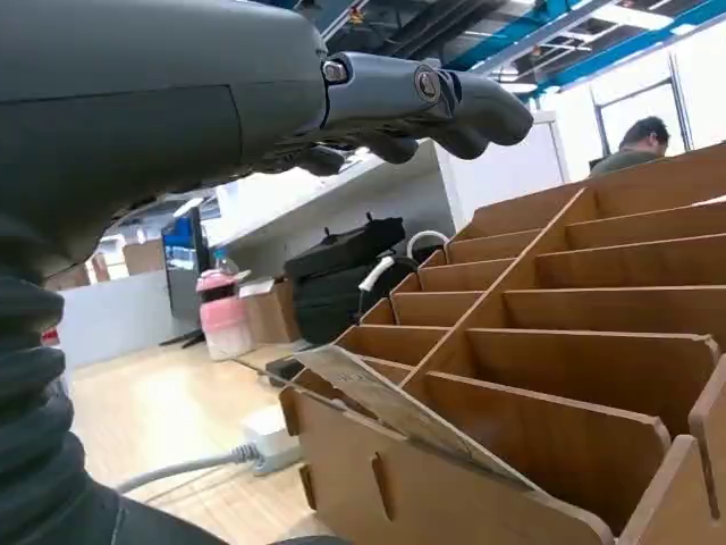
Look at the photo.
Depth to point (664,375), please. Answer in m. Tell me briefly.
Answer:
0.129 metres from the camera.
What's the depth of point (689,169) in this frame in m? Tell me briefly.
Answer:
0.199 metres from the camera.
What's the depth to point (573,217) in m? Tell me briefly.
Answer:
Around 0.226 metres.
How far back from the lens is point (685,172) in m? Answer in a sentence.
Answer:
It's about 0.200 metres away.
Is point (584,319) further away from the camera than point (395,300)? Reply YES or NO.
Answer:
NO
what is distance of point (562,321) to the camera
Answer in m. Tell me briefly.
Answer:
About 0.179 metres.
